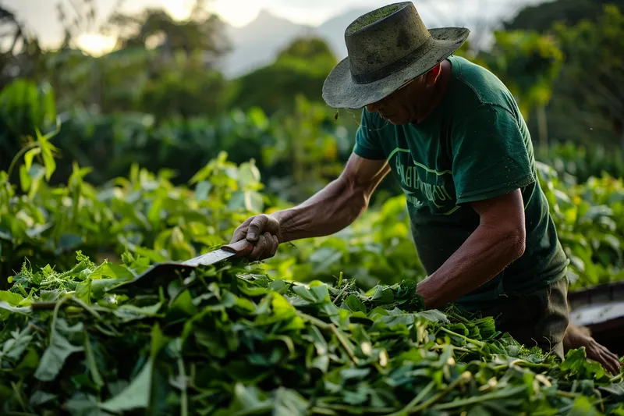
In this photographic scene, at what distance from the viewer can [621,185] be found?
19.2 ft

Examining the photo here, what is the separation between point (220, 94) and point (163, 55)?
1224 cm

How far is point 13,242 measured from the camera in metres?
3.54

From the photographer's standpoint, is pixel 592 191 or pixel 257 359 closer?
pixel 257 359

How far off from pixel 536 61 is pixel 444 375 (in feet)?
38.2

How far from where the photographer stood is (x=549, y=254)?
2.55 meters

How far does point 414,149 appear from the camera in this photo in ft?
8.18

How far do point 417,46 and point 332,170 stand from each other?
19.2ft

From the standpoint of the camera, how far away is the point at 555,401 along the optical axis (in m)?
1.61

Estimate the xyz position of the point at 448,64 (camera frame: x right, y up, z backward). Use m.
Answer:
(0.49, 0.52, -2.37)

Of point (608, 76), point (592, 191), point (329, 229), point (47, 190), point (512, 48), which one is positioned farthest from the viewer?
point (608, 76)

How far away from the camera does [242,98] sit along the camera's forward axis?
26625 mm

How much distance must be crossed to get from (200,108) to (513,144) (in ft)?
81.0

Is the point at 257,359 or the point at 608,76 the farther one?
the point at 608,76

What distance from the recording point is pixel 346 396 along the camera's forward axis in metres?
1.48

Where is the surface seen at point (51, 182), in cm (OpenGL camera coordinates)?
(-389, 38, -979)

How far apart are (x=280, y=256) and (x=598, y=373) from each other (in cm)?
303

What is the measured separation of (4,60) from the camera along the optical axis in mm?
7469

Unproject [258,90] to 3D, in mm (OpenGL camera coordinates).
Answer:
(-2150, 4740, -26422)

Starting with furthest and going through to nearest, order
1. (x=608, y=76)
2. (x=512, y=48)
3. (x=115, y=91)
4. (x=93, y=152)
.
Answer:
(x=115, y=91), (x=608, y=76), (x=512, y=48), (x=93, y=152)

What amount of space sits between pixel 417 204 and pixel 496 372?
42.2 inches

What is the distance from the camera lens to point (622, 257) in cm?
465

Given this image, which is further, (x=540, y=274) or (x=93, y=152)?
(x=93, y=152)
